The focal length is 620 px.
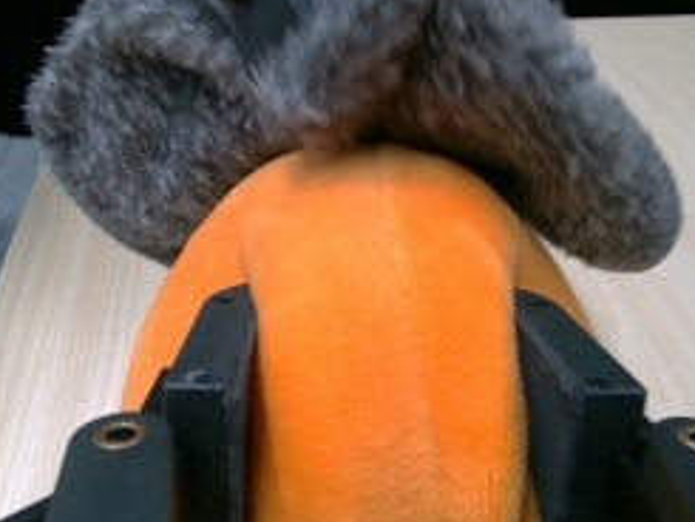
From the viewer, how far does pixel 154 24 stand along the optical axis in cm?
12.7

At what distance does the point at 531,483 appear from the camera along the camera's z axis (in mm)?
80

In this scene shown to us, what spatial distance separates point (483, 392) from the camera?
8.0cm

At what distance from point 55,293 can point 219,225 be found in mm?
178

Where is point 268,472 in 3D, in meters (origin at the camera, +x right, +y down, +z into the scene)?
(-0.010, 0.027, 0.077)

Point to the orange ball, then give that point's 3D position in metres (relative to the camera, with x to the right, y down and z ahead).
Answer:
(390,415), at (0.005, 0.019, 0.075)

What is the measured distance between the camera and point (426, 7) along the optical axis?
0.278 feet

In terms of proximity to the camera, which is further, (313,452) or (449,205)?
(449,205)

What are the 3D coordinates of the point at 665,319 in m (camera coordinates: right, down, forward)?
(0.132, 0.025, 0.263)

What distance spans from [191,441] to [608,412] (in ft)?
0.156

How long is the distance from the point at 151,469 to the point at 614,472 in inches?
2.05

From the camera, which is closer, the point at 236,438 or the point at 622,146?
the point at 236,438

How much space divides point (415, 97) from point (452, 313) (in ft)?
0.133

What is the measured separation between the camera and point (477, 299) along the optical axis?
8.8 centimetres

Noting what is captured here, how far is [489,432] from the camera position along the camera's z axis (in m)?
0.077

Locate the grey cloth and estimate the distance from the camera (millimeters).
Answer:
(353, 86), 95 millimeters

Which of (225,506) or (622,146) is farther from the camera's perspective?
(622,146)

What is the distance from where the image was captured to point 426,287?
0.086 meters

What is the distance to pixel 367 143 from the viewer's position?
10.8 centimetres
